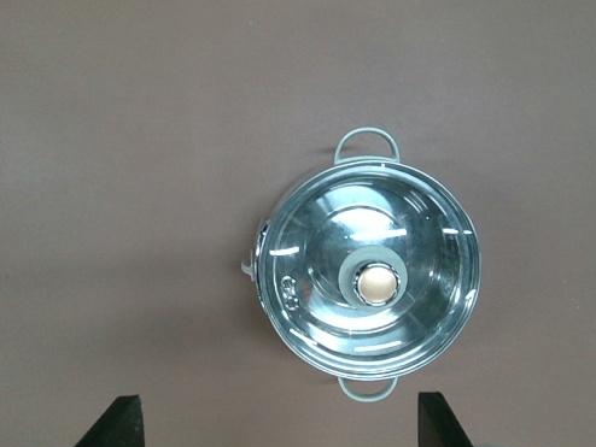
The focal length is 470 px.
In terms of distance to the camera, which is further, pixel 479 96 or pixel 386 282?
pixel 479 96

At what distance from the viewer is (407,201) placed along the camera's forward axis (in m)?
0.567

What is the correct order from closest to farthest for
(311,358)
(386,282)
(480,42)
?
(386,282), (311,358), (480,42)

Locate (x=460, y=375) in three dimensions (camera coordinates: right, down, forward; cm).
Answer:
(22.9, 21.4, 64.5)

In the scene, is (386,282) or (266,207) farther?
(266,207)

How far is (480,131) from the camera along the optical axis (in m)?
0.615

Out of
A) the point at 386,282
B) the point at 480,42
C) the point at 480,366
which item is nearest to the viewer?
the point at 386,282

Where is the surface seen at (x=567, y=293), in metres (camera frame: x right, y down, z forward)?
(0.375, 0.097, 0.633)

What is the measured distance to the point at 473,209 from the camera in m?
0.624

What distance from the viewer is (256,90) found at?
0.615 m

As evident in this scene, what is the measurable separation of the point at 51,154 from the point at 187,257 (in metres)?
0.224

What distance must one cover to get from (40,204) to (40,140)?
0.277 feet

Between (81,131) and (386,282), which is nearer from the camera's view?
(386,282)

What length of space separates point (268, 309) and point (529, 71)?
457mm

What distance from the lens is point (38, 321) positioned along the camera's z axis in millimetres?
646

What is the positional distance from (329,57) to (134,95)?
0.260m

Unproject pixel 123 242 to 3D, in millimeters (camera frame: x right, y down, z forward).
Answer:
(-235, 26, 635)

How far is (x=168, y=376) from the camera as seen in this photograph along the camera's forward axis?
2.134 ft

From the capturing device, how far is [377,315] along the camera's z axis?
58.2 centimetres

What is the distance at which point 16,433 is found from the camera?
66.0cm

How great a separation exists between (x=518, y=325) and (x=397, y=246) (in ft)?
0.715

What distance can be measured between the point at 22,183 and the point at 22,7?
0.225 metres

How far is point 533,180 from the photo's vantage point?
2.032 ft
